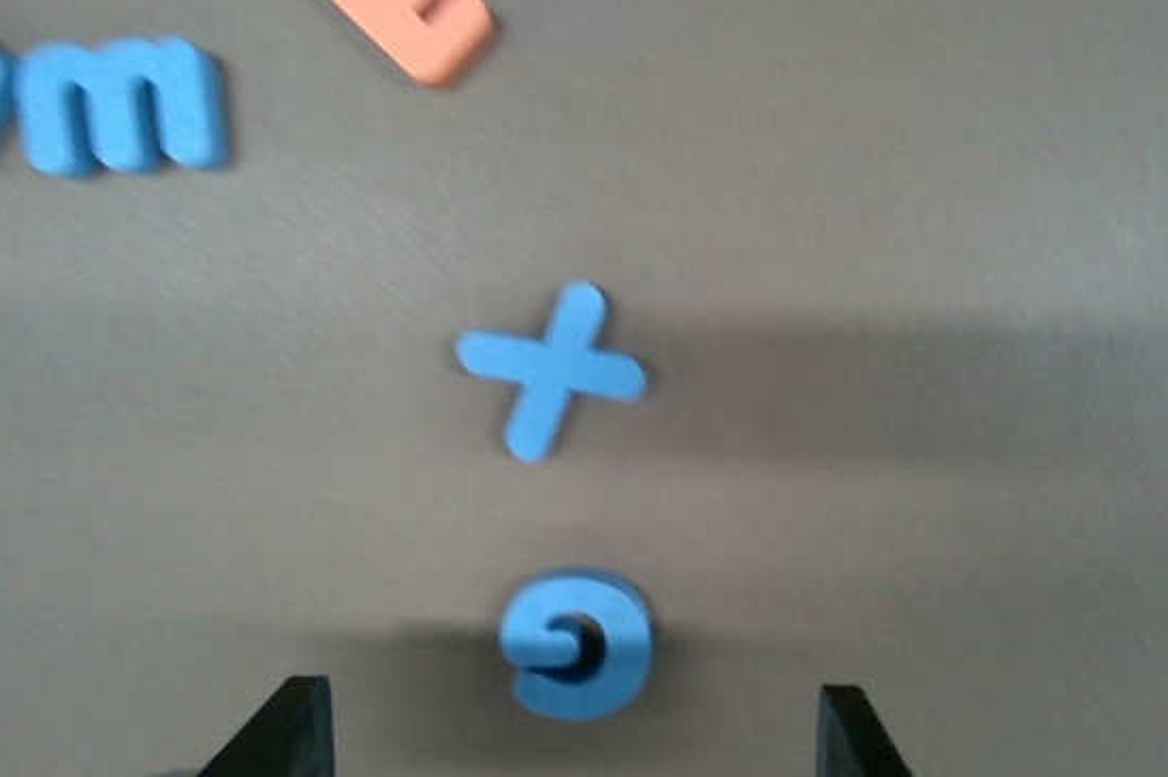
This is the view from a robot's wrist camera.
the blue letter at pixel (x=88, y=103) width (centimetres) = 2.5
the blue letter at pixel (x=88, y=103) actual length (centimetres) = 3.9
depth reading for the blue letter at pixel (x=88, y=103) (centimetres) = 16.7
